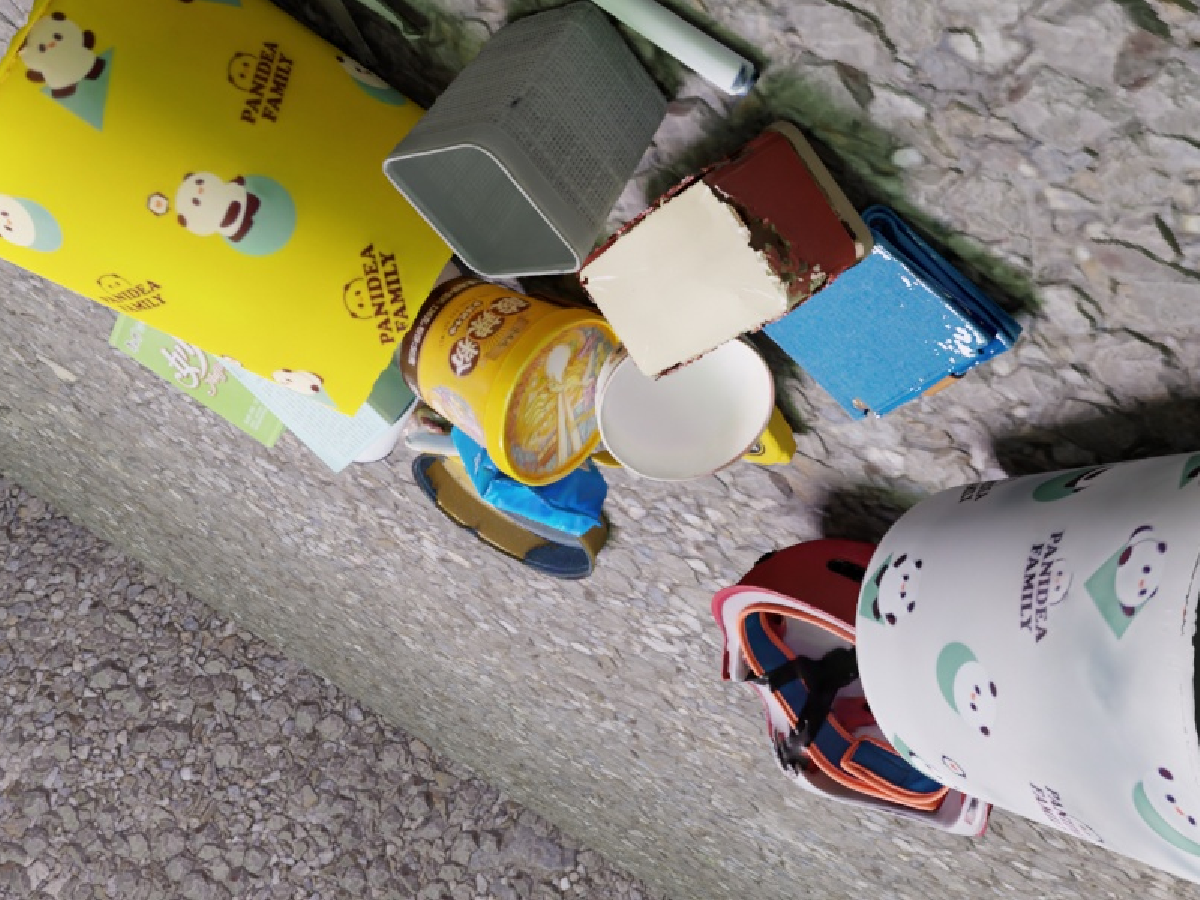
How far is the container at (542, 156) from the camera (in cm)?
70.9
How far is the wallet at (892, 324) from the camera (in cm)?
75.2
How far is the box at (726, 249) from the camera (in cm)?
73.9
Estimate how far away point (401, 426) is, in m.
1.002
